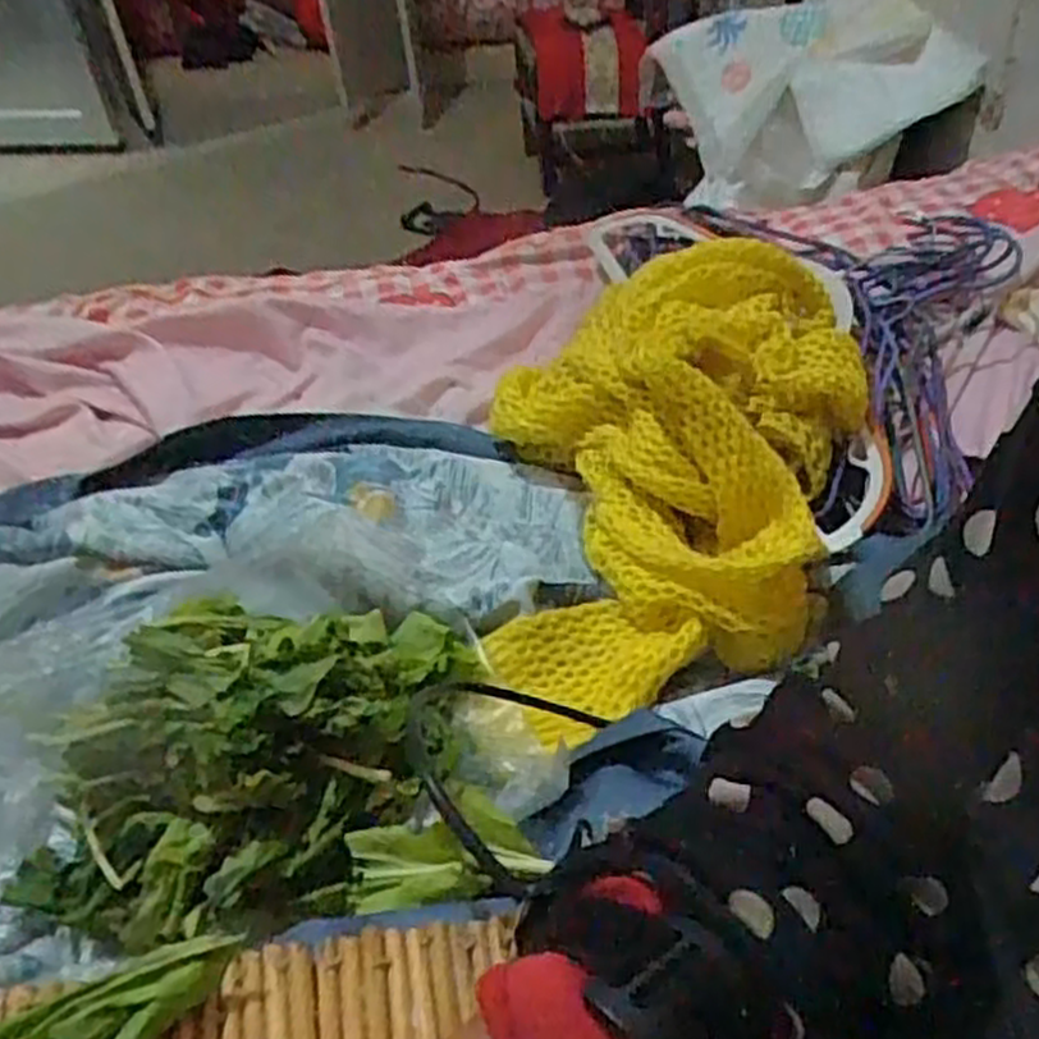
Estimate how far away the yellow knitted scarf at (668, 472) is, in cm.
56.8
